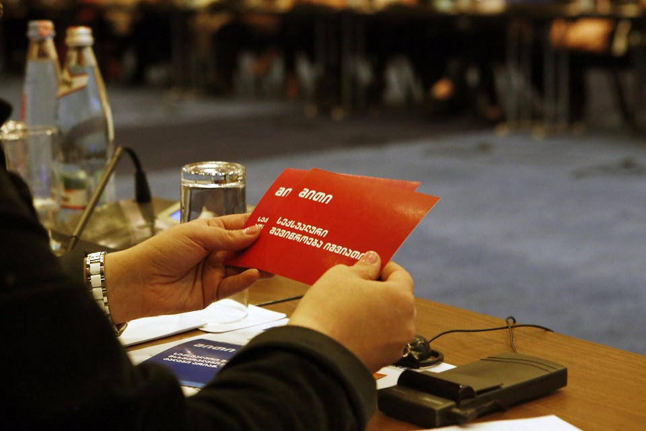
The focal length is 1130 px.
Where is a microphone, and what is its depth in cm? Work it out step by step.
Pixel: (101, 185)
Edge pixels: (66, 251), (139, 162)
Apparent size = √((139 - 66)² + (251 - 162)²) = 115 px
True size ≈ 13.1 cm
Depth = focal length · true size / apparent size = 1130 · 13.1 / 115 = 128.7 cm
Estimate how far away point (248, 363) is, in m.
0.78
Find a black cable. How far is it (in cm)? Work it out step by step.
Pixel: (498, 328)
Edge pixels: (428, 340), (551, 329)
Apparent size = √((551 - 428)² + (340 - 329)²) = 123 px
True size ≈ 11.6 cm
Depth = focal length · true size / apparent size = 1130 · 11.6 / 123 = 106.6 cm
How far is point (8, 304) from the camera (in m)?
0.68
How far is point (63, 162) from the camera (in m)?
1.45
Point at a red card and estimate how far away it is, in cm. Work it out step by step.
Pixel: (330, 221)
Edge pixels: (227, 262), (439, 199)
Apparent size = √((439 - 227)² + (262 - 199)²) = 221 px
True size ≈ 17.8 cm
Depth = focal length · true size / apparent size = 1130 · 17.8 / 221 = 91.0 cm
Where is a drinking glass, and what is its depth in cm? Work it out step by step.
Pixel: (216, 202)
Edge pixels: (208, 161), (231, 322)
Apparent size = √((231 - 208)² + (322 - 161)²) = 163 px
True size ≈ 15.6 cm
Depth = focal length · true size / apparent size = 1130 · 15.6 / 163 = 108.1 cm
